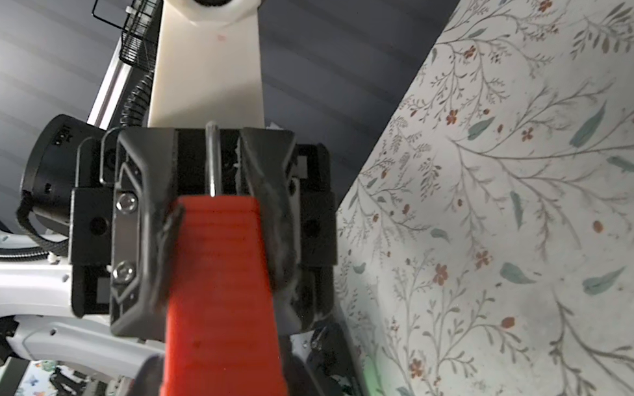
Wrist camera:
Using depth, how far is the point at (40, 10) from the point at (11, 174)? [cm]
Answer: Roughly 25.1 cm
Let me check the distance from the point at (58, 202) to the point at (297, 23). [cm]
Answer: Roughly 46.9 cm
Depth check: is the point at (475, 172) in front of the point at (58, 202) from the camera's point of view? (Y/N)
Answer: N
